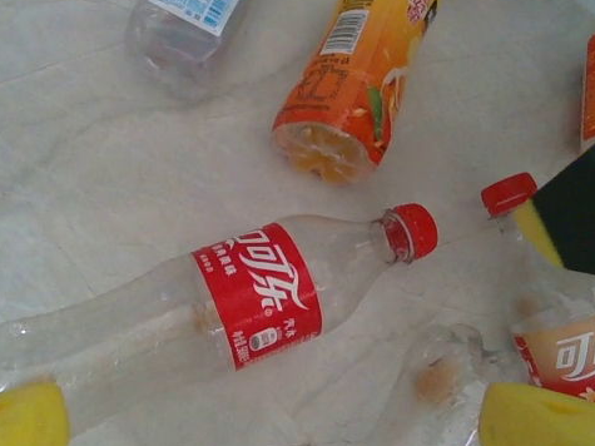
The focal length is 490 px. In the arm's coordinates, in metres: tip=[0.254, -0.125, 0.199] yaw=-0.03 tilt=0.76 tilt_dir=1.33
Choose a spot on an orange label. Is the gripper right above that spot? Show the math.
Orange label: at (350, 89)
Spot straight below the gripper: (205, 384)
Gap right in the picture ≈ 0.065 m
Gap up in the picture ≈ 0.144 m
Picture right, in the arm's axes = (cos(yaw), sin(yaw)) = (cos(-0.03), sin(-0.03)) = (1.000, -0.030)
Picture up, in the arm's axes = (-sin(yaw), cos(yaw)) = (0.030, 1.000)
Move = gap right × picture right + gap up × picture up = 0.065 × (1.000, -0.030) + 0.144 × (0.030, 1.000) = (0.069, 0.142) m
Target = tip + move = (0.254, -0.125) + (0.069, 0.142) = (0.323, 0.017) m
Length of the move = √(0.069² + 0.142²) = 0.158 m
Lined up (within 0.02 m)? 0.158 ≥ 0.02, so no
